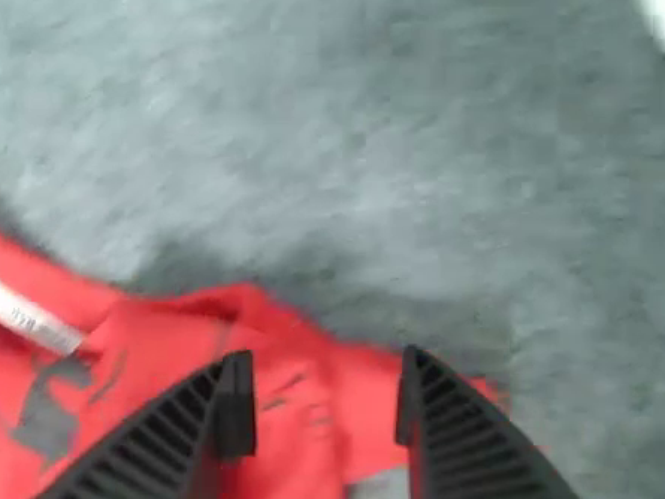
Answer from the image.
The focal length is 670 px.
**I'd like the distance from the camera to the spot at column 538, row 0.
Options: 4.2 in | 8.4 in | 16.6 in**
8.4 in

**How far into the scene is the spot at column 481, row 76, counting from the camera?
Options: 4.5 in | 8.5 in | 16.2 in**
8.5 in

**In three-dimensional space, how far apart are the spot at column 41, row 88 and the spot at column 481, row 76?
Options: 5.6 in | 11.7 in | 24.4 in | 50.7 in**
5.6 in

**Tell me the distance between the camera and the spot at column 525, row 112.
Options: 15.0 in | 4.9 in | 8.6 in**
8.6 in

